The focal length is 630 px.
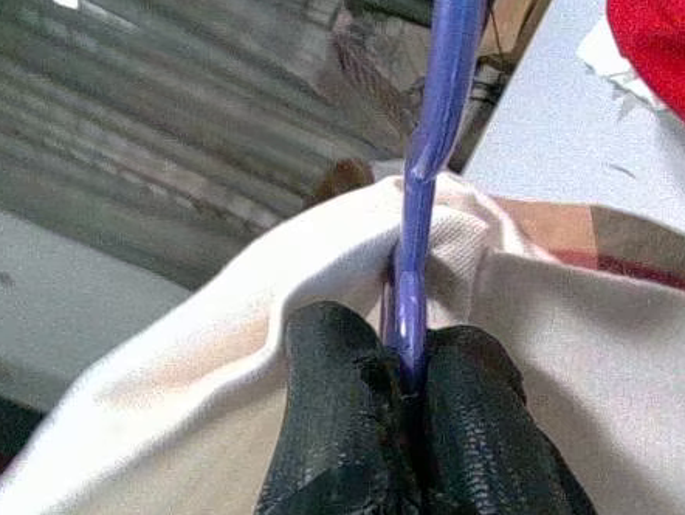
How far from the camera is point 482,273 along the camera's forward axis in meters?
0.123

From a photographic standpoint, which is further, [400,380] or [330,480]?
[400,380]

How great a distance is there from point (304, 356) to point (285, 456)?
1.9 cm

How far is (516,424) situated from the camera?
0.218 ft

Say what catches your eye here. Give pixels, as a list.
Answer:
- purple wire hanger (451, 47)

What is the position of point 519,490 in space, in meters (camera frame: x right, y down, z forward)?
(0.017, 0.023, 0.059)

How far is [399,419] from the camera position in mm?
67

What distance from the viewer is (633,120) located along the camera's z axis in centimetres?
35.3

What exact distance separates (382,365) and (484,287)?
0.054 meters

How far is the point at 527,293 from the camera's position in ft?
0.418

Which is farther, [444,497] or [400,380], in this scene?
[400,380]

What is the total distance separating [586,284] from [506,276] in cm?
1.9

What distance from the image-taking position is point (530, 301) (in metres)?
0.128

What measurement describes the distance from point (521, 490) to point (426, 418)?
0.058 ft

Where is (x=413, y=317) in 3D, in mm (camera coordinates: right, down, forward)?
(10, 9, 92)

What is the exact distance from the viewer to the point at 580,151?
1.309ft

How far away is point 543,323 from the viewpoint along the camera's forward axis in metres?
0.128
